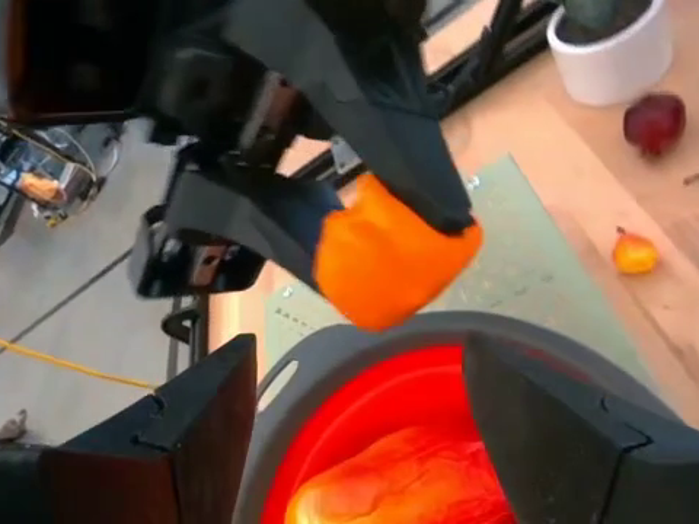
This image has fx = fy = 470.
Prompt: What distance is the surface at (x=597, y=338) from the camera at?
Response: 9.6 inches

Prompt: What distance is the surface at (x=79, y=319) from the camera at?
Response: 124.8 inches

Prompt: What distance is the surface at (x=596, y=265) from the camera at?
Response: 16.7 inches

